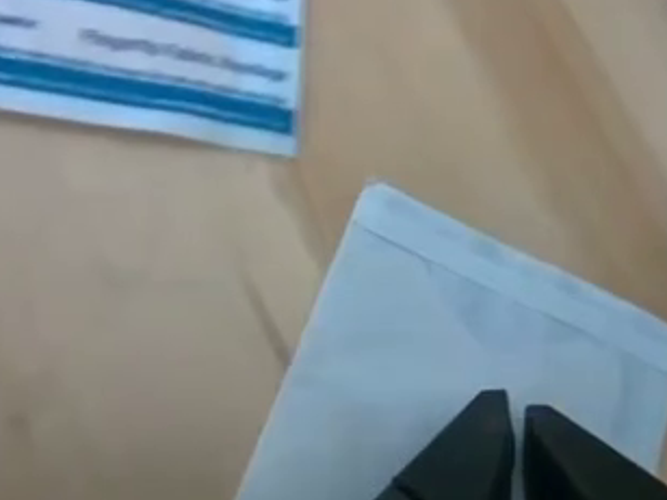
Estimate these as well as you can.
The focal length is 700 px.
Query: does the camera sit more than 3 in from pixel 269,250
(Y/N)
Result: Y
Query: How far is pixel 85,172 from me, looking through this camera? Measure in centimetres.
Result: 9.5 cm
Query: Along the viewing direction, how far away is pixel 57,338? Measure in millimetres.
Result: 88 mm
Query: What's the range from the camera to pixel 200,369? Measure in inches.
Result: 3.6 in
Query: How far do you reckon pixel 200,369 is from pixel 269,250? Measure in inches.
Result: 0.7 in
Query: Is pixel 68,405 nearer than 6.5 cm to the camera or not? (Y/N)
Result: N
